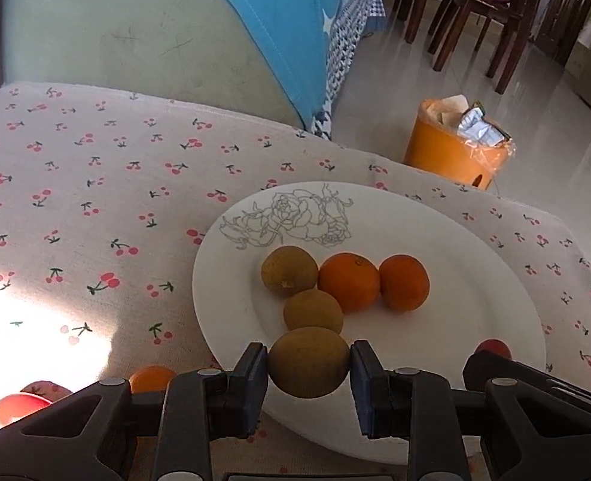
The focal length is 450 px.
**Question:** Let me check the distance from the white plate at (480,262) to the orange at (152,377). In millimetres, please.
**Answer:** 224 mm

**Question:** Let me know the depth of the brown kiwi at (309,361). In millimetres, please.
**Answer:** 135 mm

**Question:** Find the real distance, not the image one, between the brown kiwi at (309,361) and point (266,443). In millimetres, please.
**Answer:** 69 mm

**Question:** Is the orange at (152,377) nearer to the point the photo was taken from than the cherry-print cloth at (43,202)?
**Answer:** yes

